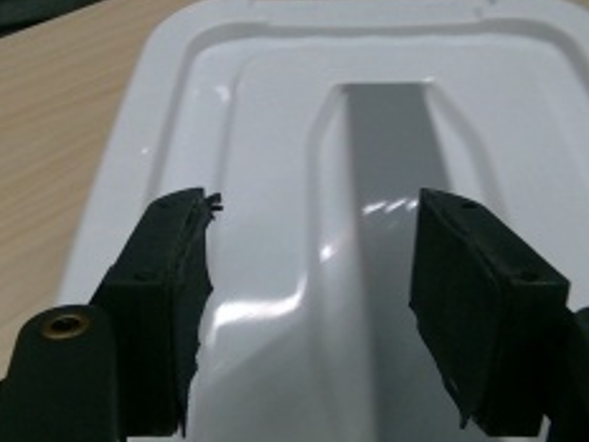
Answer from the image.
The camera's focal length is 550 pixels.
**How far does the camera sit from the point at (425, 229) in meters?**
approx. 0.102 metres

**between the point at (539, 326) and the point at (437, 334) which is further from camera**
the point at (437, 334)

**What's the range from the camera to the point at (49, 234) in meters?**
approx. 0.310 metres

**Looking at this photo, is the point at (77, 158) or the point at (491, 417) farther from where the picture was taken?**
the point at (77, 158)

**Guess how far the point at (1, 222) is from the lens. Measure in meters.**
approx. 0.315 metres

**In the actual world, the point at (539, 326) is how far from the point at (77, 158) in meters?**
approx. 0.326 metres

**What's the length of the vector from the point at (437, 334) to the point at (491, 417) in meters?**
approx. 0.019 metres

